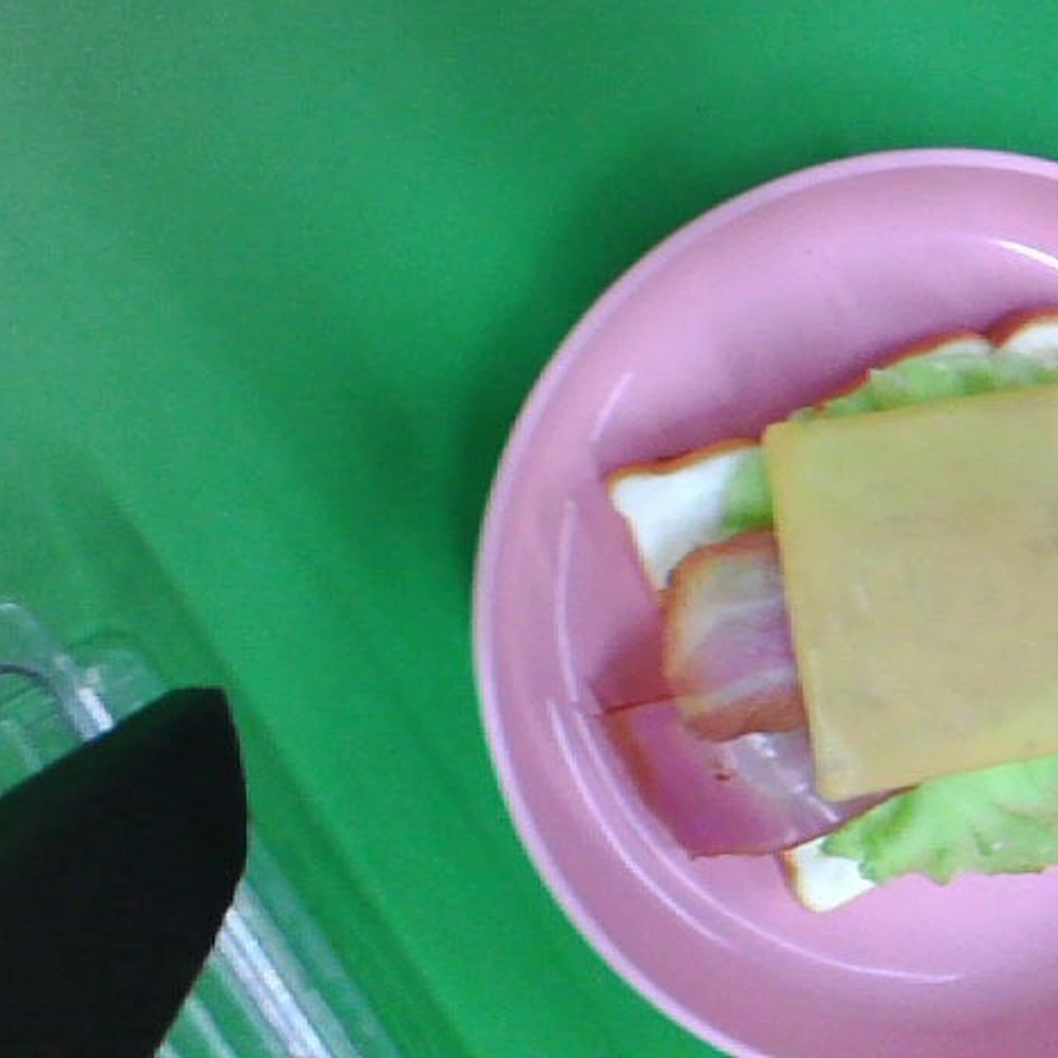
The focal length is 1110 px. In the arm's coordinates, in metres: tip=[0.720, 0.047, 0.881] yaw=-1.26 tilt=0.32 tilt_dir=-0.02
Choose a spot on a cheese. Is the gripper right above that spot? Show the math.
Cheese: pixel (977, 550)
Where the gripper would land: (612, 565)
Gap right in the image ≈ 0.079 m
Gap up in the image ≈ 0.006 m
Image right, in the arm's axes = (cos(yaw), sin(yaw)) = (cos(-1.26), sin(-1.26)) = (0.306, -0.952)
Image up, in the arm's axes = (-sin(yaw), cos(yaw)) = (0.952, 0.306)
Move = gap right × image right + gap up × image up = 0.079 × (0.306, -0.952) + 0.006 × (0.952, 0.306) = (0.030, -0.073) m
Target = tip + move = (0.720, 0.047) + (0.030, -0.073) = (0.750, -0.026) m
Distance to move = √(0.030² + (-0.073)²) = 0.079 m
Lined up (within 0.02 m)? 0.079 ≥ 0.02, so no
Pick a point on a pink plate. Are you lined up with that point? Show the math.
Pink plate: pixel (842, 261)
Where the gripper would land: (612, 565)
Gap right in the image ≈ 0.051 m
Gap up in the image ≈ 0.071 m
Image right, in the arm's axes = (cos(yaw), sin(yaw)) = (cos(-1.26), sin(-1.26)) = (0.306, -0.952)
Image up, in the arm's axes = (-sin(yaw), cos(yaw)) = (0.952, 0.306)
Move = gap right × image right + gap up × image up = 0.051 × (0.306, -0.952) + 0.071 × (0.952, 0.306) = (0.083, -0.027) m
Target = tip + move = (0.720, 0.047) + (0.083, -0.027) = (0.803, 0.020) m
Distance to move = √(0.083² + (-0.027)²) = 0.087 m
Lined up (within 0.02 m)? 0.087 ≥ 0.02, so no
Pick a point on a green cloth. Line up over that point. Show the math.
Green cloth: pixel (295, 220)
Where the gripper would land: (612, 565)
Gap right in the image ≈ -0.073 m
Gap up in the image ≈ 0.078 m
Image right, in the arm's axes = (cos(yaw), sin(yaw)) = (cos(-1.26), sin(-1.26)) = (0.306, -0.952)
Image up, in the arm's axes = (-sin(yaw), cos(yaw)) = (0.952, 0.306)
Move = gap right × image right + gap up × image up = -0.073 × (0.306, -0.952) + 0.078 × (0.952, 0.306) = (0.052, 0.093) m
Target = tip + move = (0.720, 0.047) + (0.052, 0.093) = (0.772, 0.140) m
Distance to move = √(0.052² + 0.093²) = 0.107 m
Already lined up (within 0.02 m)? 0.107 ≥ 0.02, so no
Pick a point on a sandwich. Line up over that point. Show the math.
Sandwich: pixel (928, 588)
Where the gripper would land: (612, 565)
Gap right in the image ≈ 0.068 m
Gap up in the image ≈ -0.002 m
Image right, in the arm's axes = (cos(yaw), sin(yaw)) = (cos(-1.26), sin(-1.26)) = (0.306, -0.952)
Image up, in the arm's axes = (-sin(yaw), cos(yaw)) = (0.952, 0.306)
Move = gap right × image right + gap up × image up = 0.068 × (0.306, -0.952) + (-0.002) × (0.952, 0.306) = (0.019, -0.065) m
Target = tip + move = (0.720, 0.047) + (0.019, -0.065) = (0.739, -0.018) m
Distance to move = √(0.019² + (-0.065)²) = 0.068 m
Already lined up (within 0.02 m)? 0.068 ≥ 0.02, so no
